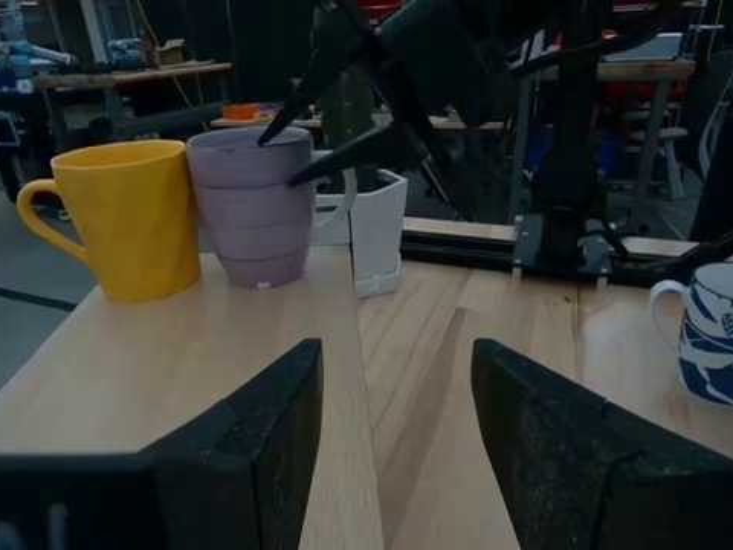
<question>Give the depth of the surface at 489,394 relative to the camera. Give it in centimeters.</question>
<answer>Looks like 9.5 cm.</answer>
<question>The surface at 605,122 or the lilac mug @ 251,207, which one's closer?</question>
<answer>Should be the lilac mug @ 251,207.</answer>
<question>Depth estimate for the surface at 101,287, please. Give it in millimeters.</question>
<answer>Its depth is about 351 mm.</answer>
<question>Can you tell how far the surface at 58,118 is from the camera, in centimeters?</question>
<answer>Depth: 339.0 cm.</answer>
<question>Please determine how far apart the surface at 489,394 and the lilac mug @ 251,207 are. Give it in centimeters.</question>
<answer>Straight line: 25.3 cm.</answer>
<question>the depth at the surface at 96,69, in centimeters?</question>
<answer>The surface at 96,69 sits about 353.0 cm away.</answer>
